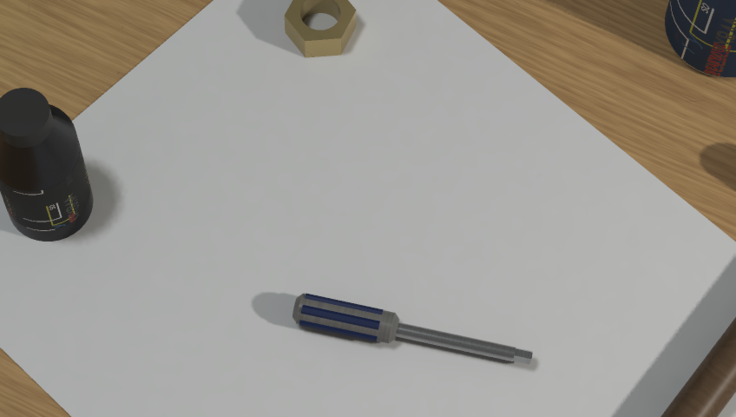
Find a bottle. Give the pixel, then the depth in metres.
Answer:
(42, 168), 1.018 metres

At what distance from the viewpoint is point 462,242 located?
1.10 metres

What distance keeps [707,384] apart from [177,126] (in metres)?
0.35

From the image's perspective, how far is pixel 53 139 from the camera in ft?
3.33

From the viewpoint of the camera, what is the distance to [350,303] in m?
1.06

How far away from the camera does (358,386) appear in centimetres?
105.6

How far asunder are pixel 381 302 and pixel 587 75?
20.0 centimetres

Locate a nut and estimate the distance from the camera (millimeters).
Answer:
(323, 38), 1131 millimeters

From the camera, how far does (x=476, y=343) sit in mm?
1054

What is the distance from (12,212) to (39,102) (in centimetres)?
9.3

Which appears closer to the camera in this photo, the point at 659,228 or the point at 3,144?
the point at 3,144

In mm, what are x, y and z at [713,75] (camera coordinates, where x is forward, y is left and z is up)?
(1143, -212, 82)

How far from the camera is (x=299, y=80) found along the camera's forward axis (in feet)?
3.75

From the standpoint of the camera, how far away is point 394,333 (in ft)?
3.46

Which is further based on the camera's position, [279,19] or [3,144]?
[279,19]

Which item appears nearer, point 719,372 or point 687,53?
point 719,372

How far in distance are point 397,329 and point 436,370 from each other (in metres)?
0.03

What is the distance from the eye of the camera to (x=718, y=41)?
3.638 feet

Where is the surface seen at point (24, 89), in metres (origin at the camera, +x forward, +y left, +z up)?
(1.008, 0.186, 0.064)
